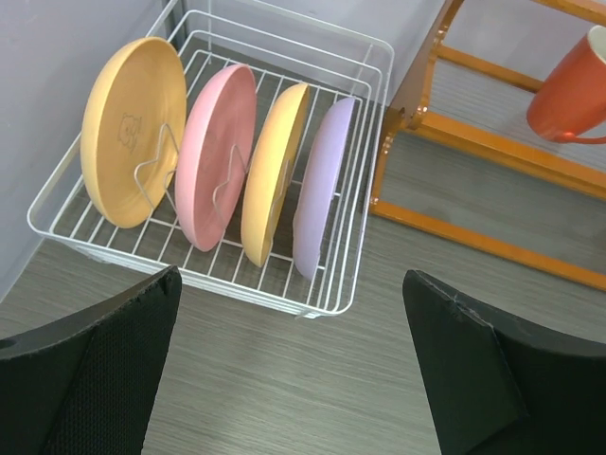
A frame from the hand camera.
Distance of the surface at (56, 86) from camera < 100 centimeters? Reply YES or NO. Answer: YES
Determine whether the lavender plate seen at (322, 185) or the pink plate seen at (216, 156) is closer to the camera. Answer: lavender plate
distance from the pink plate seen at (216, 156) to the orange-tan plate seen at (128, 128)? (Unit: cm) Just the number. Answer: 9.4
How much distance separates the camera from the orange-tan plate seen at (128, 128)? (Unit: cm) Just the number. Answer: 38.6
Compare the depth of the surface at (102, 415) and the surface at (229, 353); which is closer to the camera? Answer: surface at (102, 415)
